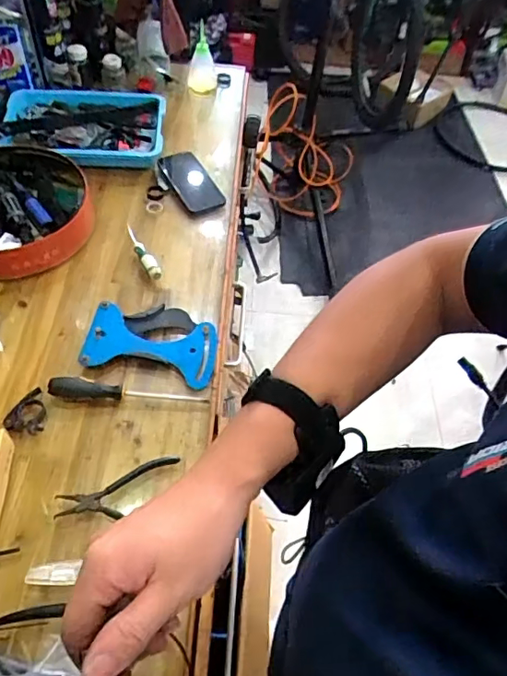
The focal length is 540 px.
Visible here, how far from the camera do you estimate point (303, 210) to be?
92.05 inches

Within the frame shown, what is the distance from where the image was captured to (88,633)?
0.29 m

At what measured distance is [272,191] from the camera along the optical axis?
240.2 centimetres

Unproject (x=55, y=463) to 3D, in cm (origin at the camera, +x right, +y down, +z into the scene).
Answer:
(-26.5, 16.9, 72.7)

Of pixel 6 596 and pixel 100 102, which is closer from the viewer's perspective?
pixel 6 596

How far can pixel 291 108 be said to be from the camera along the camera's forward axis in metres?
2.27

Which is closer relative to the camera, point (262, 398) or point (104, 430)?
point (262, 398)

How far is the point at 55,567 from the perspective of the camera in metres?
0.63

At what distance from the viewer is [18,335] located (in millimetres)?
886

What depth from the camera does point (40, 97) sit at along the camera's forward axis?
113.2cm

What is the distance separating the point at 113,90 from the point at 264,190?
1247 mm

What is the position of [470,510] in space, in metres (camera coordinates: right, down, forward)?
(0.111, 0.088, 0.276)

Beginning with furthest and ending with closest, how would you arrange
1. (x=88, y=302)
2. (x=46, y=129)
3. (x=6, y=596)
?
1. (x=46, y=129)
2. (x=88, y=302)
3. (x=6, y=596)

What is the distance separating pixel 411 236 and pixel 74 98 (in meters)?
1.87

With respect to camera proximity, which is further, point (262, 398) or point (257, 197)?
point (257, 197)

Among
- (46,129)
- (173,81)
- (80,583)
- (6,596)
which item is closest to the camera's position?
(80,583)

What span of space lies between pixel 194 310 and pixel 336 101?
2.17m

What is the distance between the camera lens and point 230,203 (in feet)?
3.53

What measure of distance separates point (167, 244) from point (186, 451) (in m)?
0.40

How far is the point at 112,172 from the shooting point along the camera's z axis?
1101 mm

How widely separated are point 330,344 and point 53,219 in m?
0.75

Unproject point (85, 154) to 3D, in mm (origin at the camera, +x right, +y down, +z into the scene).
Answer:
(-329, -360, 1062)

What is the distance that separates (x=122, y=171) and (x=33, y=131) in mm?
187
